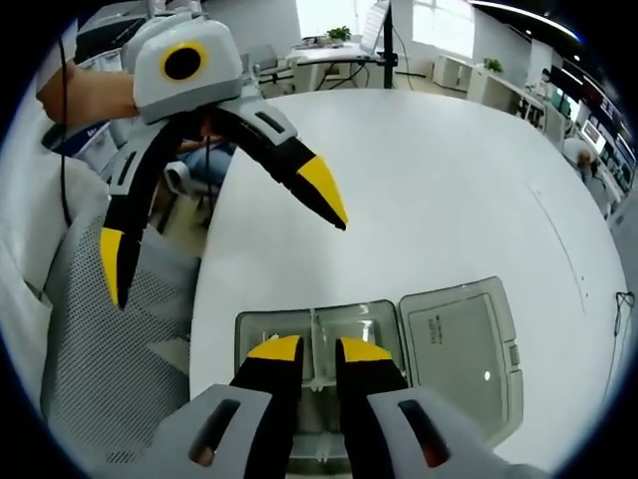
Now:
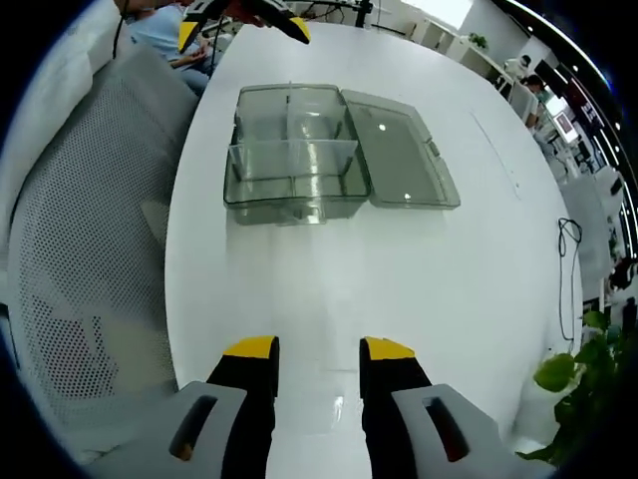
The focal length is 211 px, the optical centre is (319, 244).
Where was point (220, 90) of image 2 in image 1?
[223, 248]
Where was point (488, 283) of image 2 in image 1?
out of view
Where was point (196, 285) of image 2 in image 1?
out of view
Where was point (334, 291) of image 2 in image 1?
out of view
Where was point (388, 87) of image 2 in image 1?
[455, 209]
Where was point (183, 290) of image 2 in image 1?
out of view
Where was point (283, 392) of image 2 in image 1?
out of view
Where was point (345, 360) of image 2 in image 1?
out of view
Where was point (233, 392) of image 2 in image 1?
on the gripper
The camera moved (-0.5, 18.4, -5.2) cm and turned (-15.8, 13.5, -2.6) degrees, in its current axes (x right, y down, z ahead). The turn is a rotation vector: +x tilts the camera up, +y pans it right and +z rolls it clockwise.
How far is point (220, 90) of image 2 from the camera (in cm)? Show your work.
Same point in image 1: (223, 248)
Lens distortion: too large to triangulate
Estimated depth ≈ 24.1 cm
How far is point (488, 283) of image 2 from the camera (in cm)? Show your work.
Same point in image 1: out of view, so can't triangulate
Estimated depth ≈ 20.5 cm
